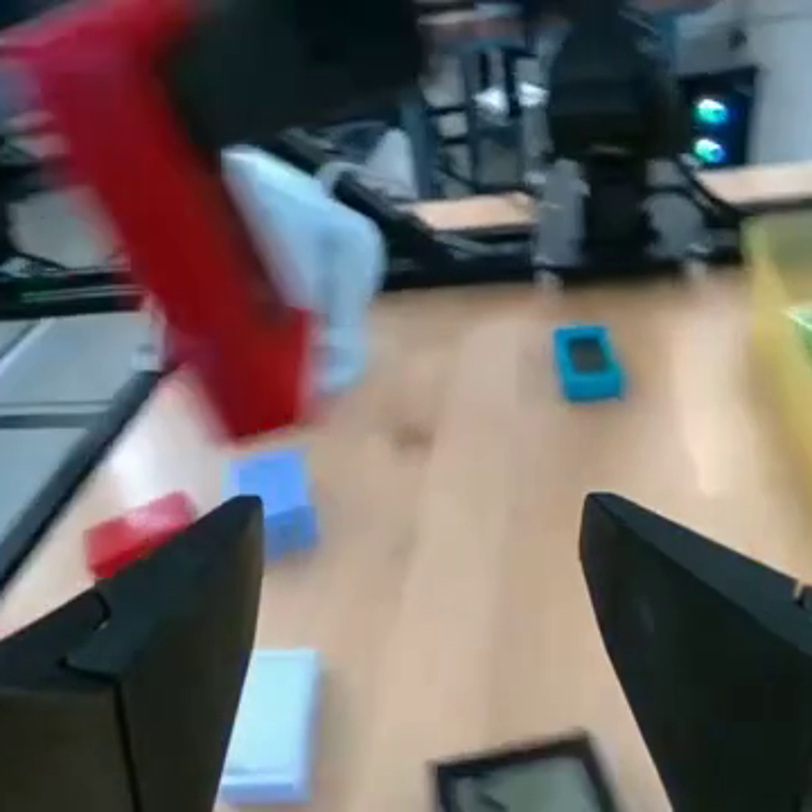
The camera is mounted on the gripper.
If a pointer moved straight across the picture from right to left, would it pass the red block near x=122, y=540 before the blue block near x=267, y=474? No.
Viewing this photo the right way up, on which side of the red block near x=122, y=540 does the blue block near x=267, y=474 appear: right or left? Right.
